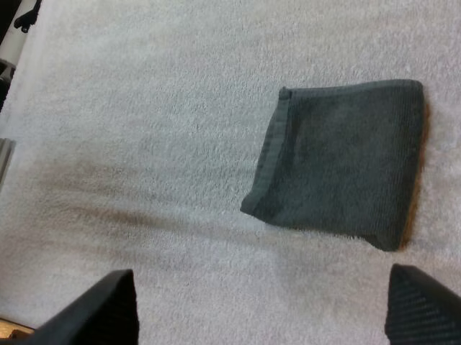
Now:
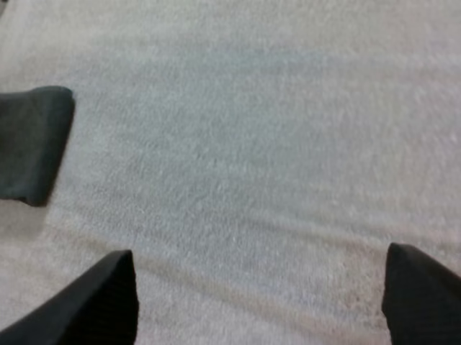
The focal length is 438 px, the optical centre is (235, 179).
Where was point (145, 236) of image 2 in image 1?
[159, 201]
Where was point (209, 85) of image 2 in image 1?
[200, 66]
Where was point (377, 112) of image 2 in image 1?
[341, 60]
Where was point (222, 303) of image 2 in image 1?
[228, 244]
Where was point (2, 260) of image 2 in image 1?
[42, 243]
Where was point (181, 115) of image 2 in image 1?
[180, 96]
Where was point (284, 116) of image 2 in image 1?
[265, 78]
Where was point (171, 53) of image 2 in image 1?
[167, 46]
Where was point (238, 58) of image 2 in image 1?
[222, 39]
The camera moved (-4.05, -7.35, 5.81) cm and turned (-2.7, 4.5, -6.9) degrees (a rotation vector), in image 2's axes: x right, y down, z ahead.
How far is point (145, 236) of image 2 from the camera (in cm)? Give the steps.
In image 1: (159, 201)
Lens distortion: small
With the camera's turn undone = (159, 201) rotated by (2.7, -4.5, 6.9) degrees = (122, 169)
Disparity in y = 169 − 236 = -67 px
Pixels from centre = 169 − 179 = -10 px
Depth = (focal length × move down − pixels from centre × move ahead) ÷ disparity = (438 × (-7.35) − (-10) × 5.81) ÷ (-67) = (-3219.3 − (-58.1)) ÷ (-67) = -3161.2 ÷ (-67) = 47.2 cm
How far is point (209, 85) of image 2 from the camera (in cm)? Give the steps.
In image 1: (200, 66)
Lens distortion: small
With the camera's turn undone = (200, 66) rotated by (2.7, -4.5, 6.9) degrees = (180, 37)
Disparity in y = 37 − 85 = -48 px
Pixels from centre = 37 − 179 = -142 px
Depth = (focal length × move down − pixels from centre × move ahead) ÷ disparity = (438 × (-7.35) − (-142) × 5.81) ÷ (-48) = (-3219.3 − (-825.02)) ÷ (-48) = -2394.28 ÷ (-48) = 49.9 cm
